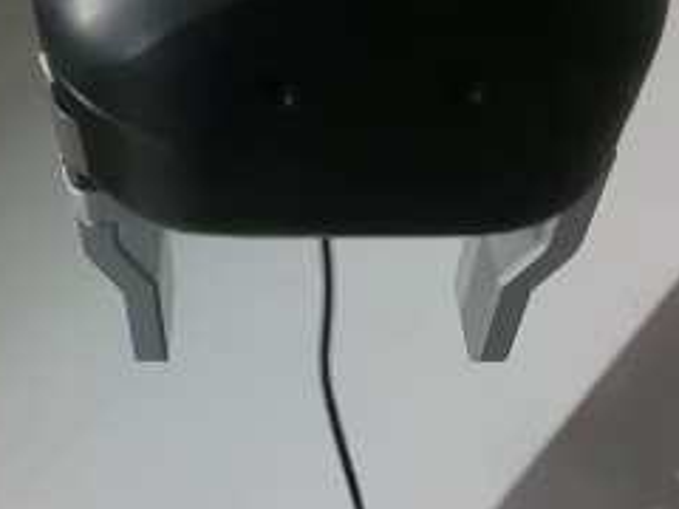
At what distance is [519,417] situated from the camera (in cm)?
43.9

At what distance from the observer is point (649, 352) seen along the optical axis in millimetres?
379

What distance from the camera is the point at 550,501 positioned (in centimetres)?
33.7

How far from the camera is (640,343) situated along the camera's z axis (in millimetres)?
382

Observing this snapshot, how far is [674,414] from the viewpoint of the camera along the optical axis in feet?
1.175

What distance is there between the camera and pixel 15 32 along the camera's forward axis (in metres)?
1.805

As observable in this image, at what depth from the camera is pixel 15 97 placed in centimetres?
164.6

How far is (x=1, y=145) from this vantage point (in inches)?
61.08
